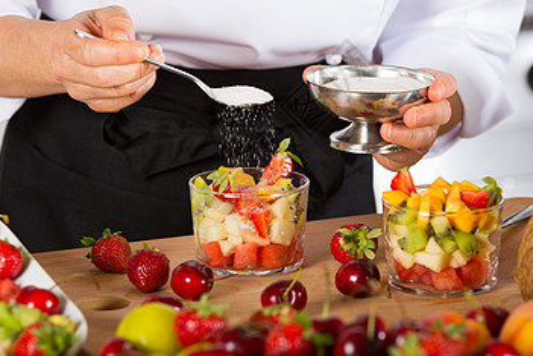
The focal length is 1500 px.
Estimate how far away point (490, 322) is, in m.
0.880
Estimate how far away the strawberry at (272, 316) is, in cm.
86.8
